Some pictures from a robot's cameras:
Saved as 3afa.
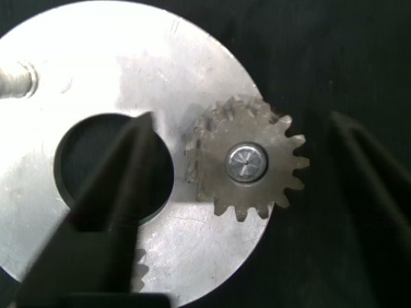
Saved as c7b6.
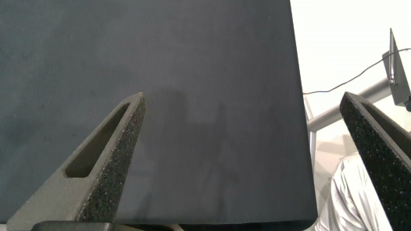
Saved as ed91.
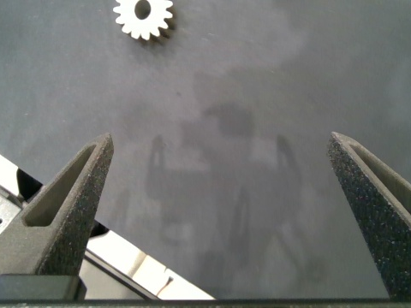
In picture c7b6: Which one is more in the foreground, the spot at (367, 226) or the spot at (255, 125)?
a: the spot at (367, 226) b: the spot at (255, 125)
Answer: b
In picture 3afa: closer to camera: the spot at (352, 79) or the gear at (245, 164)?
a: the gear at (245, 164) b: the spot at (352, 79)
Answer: a
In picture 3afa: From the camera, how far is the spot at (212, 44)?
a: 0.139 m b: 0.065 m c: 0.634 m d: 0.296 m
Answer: a
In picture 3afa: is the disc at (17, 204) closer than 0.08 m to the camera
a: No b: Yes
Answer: a
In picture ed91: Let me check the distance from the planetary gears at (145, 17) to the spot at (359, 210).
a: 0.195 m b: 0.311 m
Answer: a
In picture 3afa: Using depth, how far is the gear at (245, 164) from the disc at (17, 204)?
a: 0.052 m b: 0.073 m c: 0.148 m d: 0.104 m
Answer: d
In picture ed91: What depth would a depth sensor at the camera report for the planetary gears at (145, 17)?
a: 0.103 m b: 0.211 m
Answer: b
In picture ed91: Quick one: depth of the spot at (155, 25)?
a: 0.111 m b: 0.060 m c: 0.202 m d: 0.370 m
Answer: c
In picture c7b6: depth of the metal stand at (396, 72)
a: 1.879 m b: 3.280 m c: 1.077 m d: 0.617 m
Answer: d
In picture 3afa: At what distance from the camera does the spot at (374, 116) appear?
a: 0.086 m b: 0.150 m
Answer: b
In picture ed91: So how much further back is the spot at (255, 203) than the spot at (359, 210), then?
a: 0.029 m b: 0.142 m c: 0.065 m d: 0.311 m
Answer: b
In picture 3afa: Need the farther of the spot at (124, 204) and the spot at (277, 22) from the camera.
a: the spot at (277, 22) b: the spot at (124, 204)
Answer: a
